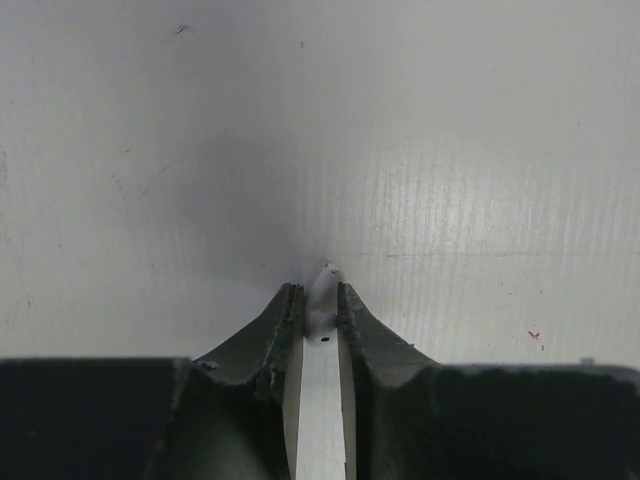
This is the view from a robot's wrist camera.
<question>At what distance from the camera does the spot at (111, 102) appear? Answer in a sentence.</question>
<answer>Along the camera's viewing axis, the spot at (111, 102) is 13.2 centimetres out.</answer>
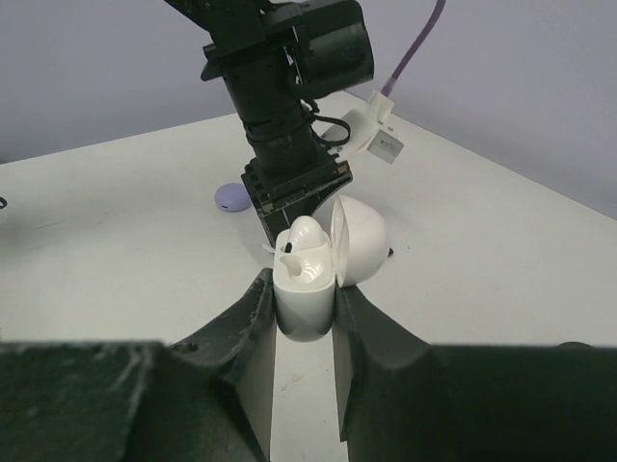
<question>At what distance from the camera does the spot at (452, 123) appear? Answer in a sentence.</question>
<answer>Along the camera's viewing axis, the spot at (452, 123) is 71.0 centimetres out.</answer>
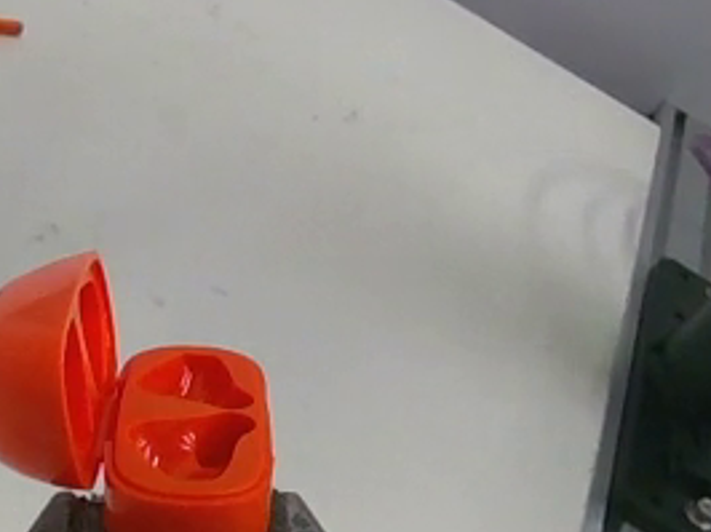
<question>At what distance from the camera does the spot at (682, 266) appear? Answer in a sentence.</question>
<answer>Along the camera's viewing axis, the spot at (682, 266) is 59.3 centimetres out.</answer>
